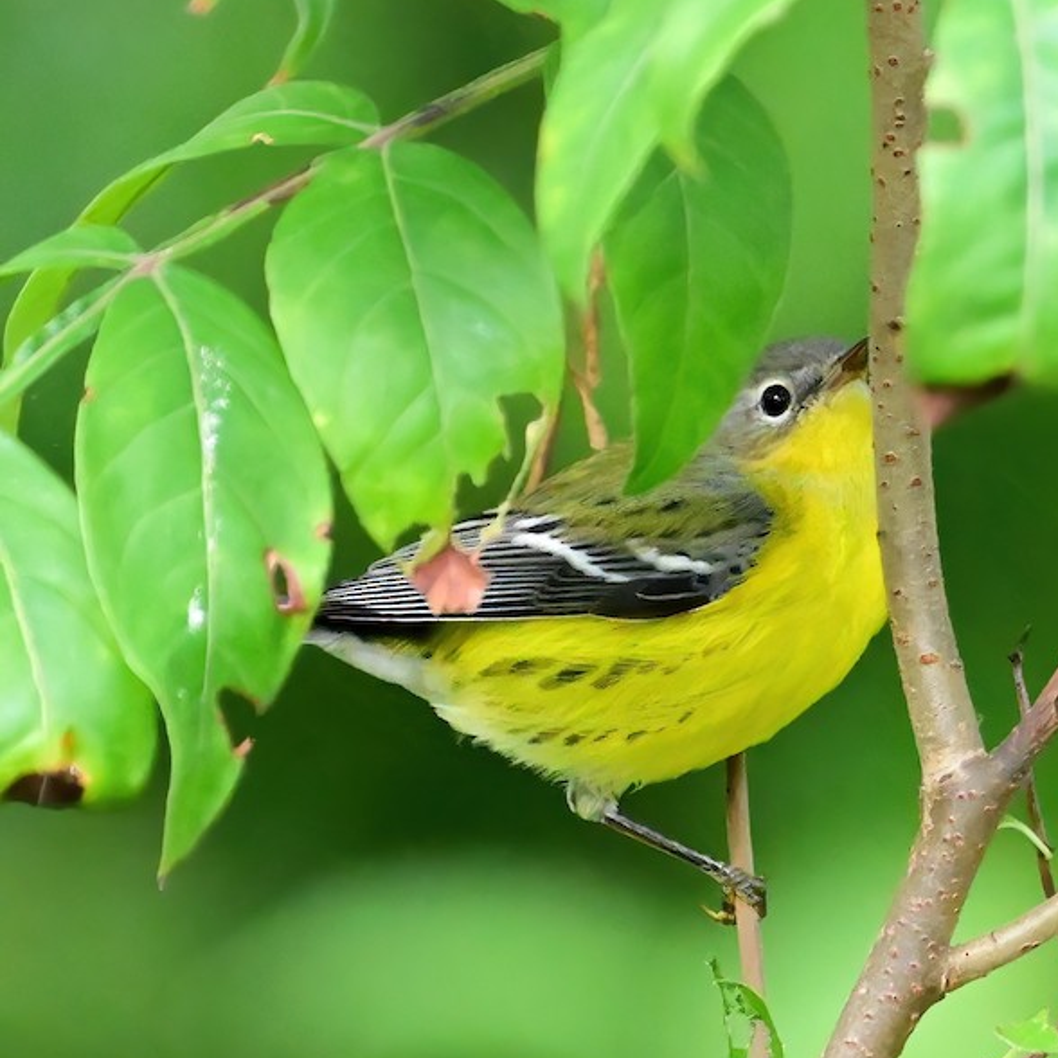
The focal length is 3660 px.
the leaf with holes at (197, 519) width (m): 0.034
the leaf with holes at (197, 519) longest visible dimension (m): 0.079
